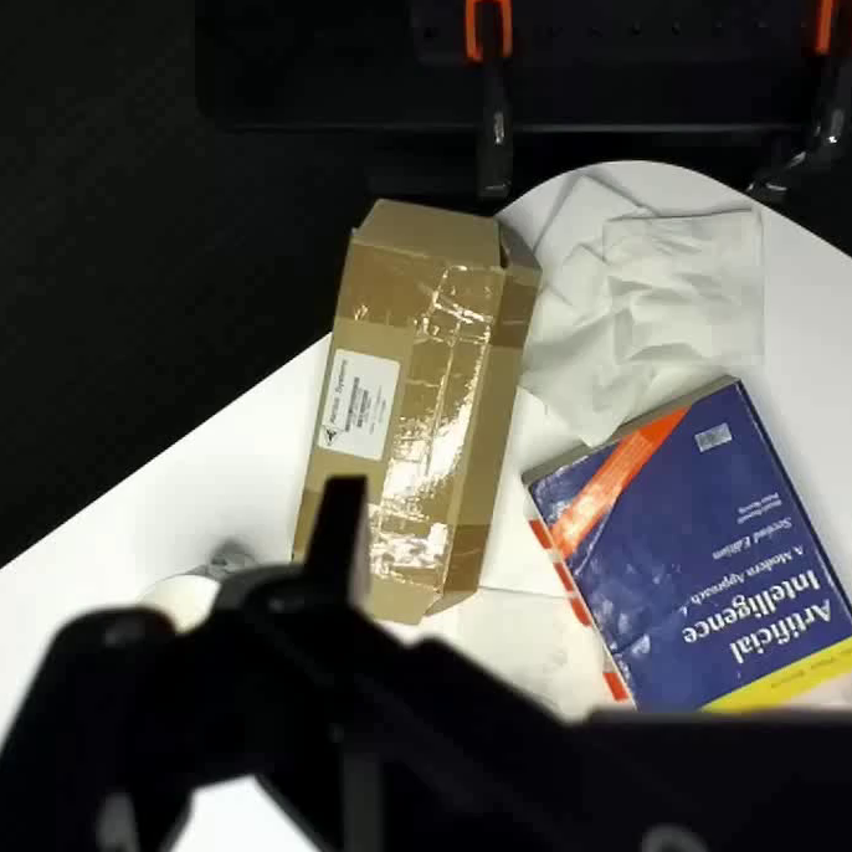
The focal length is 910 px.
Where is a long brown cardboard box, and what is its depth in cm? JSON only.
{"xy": [441, 276], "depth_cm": 66.6}
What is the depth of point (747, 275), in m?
0.72
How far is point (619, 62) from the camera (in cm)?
64.4
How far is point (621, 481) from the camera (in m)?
0.70
